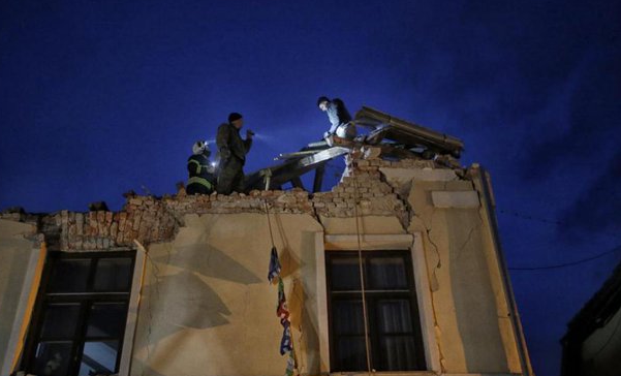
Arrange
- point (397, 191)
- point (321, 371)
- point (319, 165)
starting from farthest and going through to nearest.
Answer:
point (319, 165), point (397, 191), point (321, 371)

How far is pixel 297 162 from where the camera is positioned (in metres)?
10.3

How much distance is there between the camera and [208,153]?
9572mm

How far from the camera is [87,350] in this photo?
696 cm

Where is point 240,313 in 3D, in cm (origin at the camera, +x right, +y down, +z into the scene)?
(-94, 169, 683)

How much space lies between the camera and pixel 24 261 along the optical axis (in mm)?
7307

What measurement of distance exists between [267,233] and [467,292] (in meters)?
2.94

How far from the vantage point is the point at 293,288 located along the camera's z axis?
6.98 metres

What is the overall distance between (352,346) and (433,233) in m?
2.03

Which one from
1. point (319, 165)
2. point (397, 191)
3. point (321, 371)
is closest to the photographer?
point (321, 371)

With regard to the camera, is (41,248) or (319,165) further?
(319,165)

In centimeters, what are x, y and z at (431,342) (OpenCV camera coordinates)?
(157, 200, 659)

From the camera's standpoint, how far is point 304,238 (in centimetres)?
739

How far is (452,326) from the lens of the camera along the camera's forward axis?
6.74 m

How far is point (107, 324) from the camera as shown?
707cm

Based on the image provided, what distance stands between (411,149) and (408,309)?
326cm

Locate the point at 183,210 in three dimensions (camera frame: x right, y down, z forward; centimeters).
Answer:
(-193, 34, 770)

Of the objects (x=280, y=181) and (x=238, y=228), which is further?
(x=280, y=181)

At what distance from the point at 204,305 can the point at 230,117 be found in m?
3.80

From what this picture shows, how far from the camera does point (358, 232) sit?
7356mm

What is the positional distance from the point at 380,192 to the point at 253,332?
286 cm

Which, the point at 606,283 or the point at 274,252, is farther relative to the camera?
the point at 606,283

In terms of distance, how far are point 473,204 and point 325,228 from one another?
2323 millimetres
